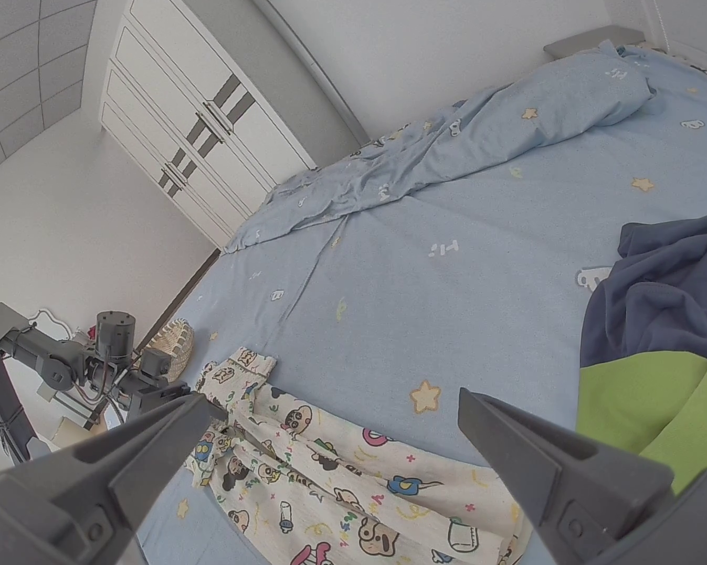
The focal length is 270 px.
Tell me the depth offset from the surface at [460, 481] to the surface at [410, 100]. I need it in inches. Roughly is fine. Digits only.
45
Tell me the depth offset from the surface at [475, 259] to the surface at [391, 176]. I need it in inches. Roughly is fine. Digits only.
11
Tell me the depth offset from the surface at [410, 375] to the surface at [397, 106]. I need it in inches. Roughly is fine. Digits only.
43
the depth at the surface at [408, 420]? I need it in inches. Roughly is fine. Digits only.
11
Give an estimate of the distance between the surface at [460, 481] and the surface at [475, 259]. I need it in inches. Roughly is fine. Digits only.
11
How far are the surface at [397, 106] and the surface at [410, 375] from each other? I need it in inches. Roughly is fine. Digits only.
63
